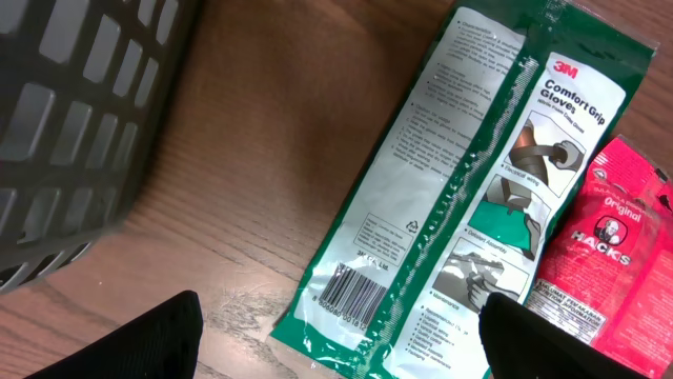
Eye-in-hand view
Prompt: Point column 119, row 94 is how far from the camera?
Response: 16.2 cm.

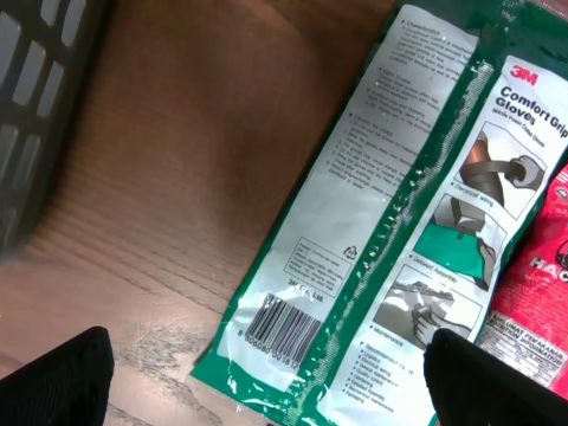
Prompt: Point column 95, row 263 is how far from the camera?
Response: 22.9 cm.

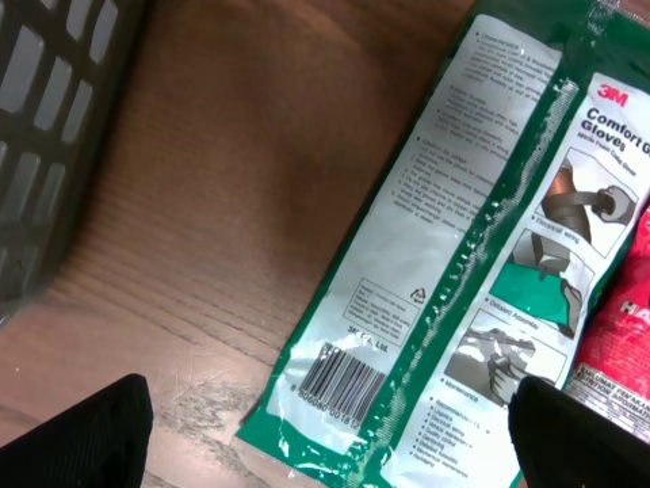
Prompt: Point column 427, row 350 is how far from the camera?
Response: 22.6 cm.

